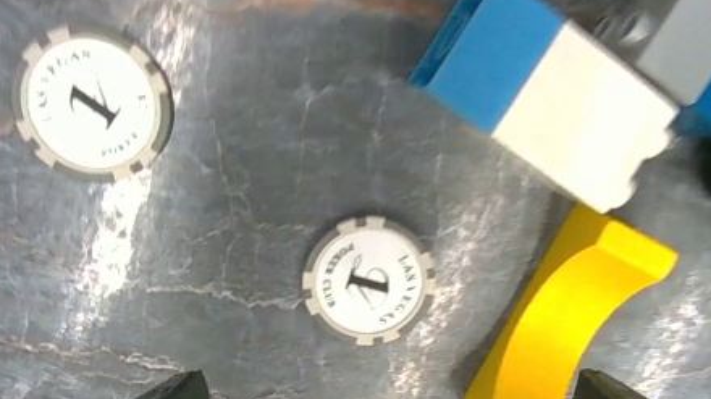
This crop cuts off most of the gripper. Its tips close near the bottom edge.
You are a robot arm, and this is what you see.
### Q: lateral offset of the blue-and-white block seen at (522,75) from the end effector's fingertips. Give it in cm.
right 3.2 cm

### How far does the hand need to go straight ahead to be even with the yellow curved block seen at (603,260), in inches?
~2.2 in

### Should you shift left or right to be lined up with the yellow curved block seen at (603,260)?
right

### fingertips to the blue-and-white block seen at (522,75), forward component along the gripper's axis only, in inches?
~2.7 in

